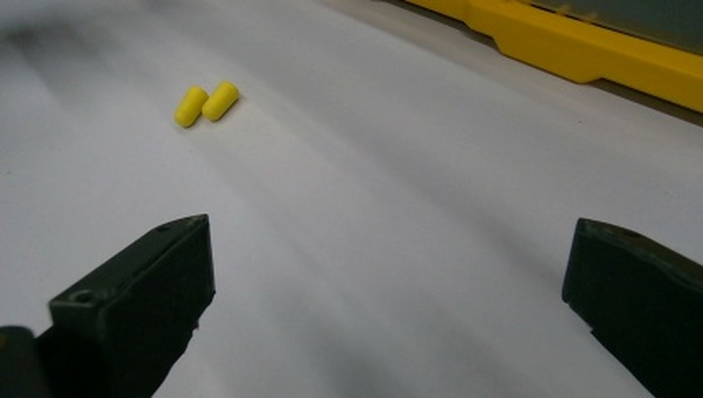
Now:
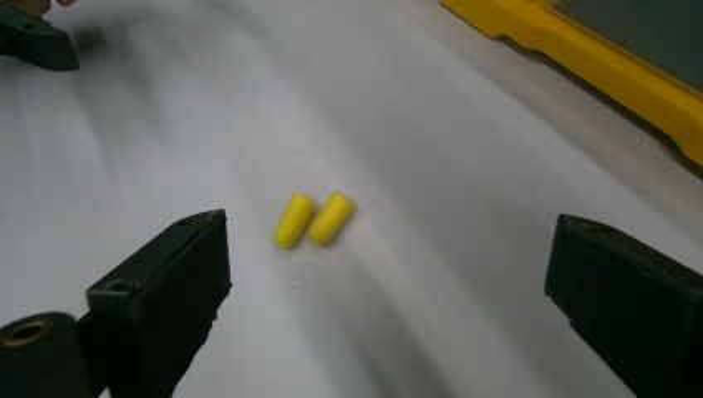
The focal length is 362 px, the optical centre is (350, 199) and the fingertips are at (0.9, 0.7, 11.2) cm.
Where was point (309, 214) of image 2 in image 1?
[203, 99]
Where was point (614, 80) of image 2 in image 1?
out of view
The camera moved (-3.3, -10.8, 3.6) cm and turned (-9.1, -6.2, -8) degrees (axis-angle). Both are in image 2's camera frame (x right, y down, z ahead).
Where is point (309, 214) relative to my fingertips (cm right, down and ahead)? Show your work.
Same point in image 1: (203, 99)
Lens distortion: small
With the camera's turn undone = (203, 99) rotated by (9.1, 6.2, 8) degrees = (259, 21)
Disparity in y = 21 - 214 = -193 px
Pixels from centre = 21 - 199 = -178 px
Depth = (focal length × move down - pixels from centre × move ahead) / disparity = (362 × (-10.8) - (-178) × 3.6) / (-193) = (-3909.6 - (-640.8)) / (-193) = -3268.8 / (-193) = 16.9 cm
Right of the camera = (x - centre x) × depth / focal length = (309 - 350) × 16.9 / 362 = -1.9 cm
Down from the camera = (y - centre y) × depth / focal length = (214 - 199) × 16.9 / 362 = 0.7 cm
From the fingertips = (right, down, depth) - fingertips = (-1.9, 0.7, 16.9) - (0.9, 0.7, 11.2) = (-2.8, 0.0, 5.7) cm
Between the fingers? no
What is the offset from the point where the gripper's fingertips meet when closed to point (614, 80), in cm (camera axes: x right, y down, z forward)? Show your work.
Same point in image 1: out of view, so can't triangulate
Depth ≈ 17.1 cm
Right of the camera ≈ 12.6 cm
Down from the camera ≈ -5.7 cm
From the fingertips = (right, down, depth) - fingertips = (12.6, -5.7, 17.1) - (0.9, 0.7, 11.2) = (11.7, -6.4, 5.9) cm
Between the fingers? no
